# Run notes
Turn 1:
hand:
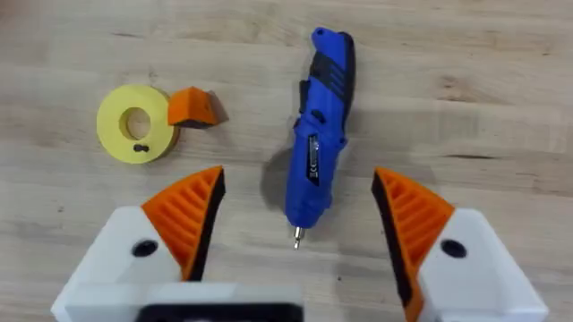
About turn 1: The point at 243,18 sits 36.6 cm from the camera.
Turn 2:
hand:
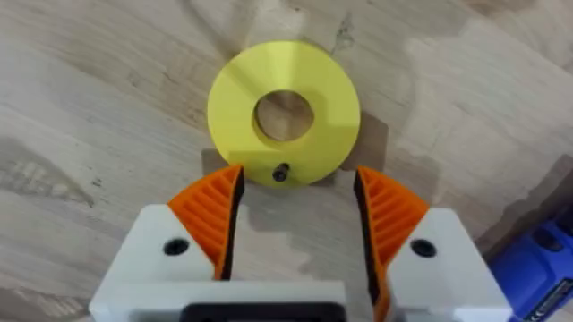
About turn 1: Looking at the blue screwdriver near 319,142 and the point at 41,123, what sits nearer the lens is the blue screwdriver near 319,142.
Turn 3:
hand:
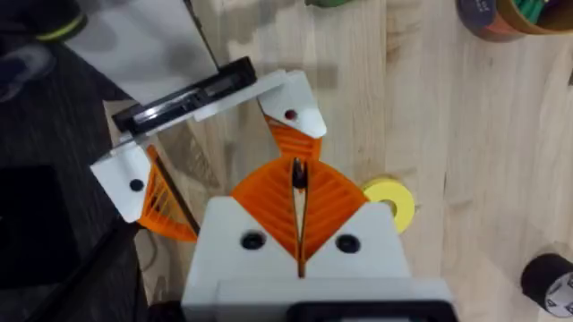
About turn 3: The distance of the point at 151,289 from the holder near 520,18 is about 57.0 cm.
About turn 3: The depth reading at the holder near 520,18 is 33.5 cm.
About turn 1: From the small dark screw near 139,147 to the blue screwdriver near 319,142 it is 19.7 cm.
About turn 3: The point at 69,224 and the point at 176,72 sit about 144.0 cm from each other.
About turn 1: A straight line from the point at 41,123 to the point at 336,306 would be 40.6 cm long.
